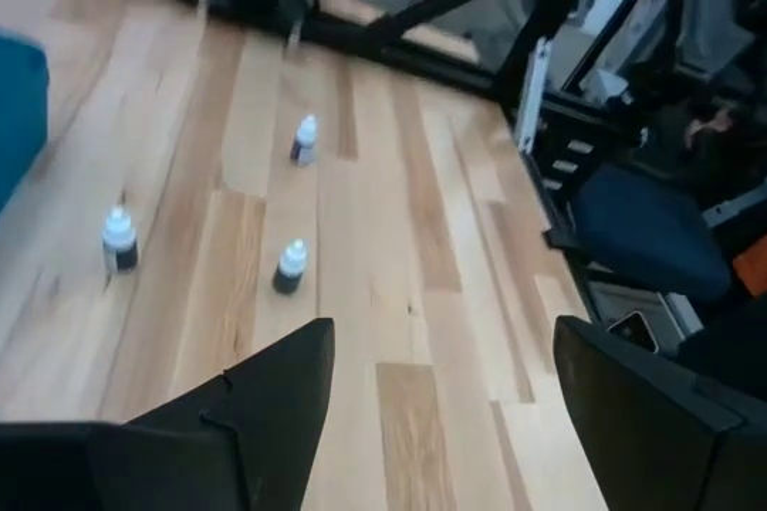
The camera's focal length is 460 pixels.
If the tiny white-capped bottle at (x=307, y=134) is handed over to where the small white-capped bottle at (x=121, y=240) sits, which way does it travel in the image, left or right?
a: left
b: right
-> a
Is the small white-capped bottle at (x=121, y=240) more or less of a hazard to an arm working on the right side of the view than to one on the left?
a: less
b: more
-> a
Pulling a blind down over this picture from the top, which disappears first: the small white-capped bottle at (x=121, y=240) or the tiny white-capped bottle at (x=307, y=134)?
a: the small white-capped bottle
b: the tiny white-capped bottle
-> b
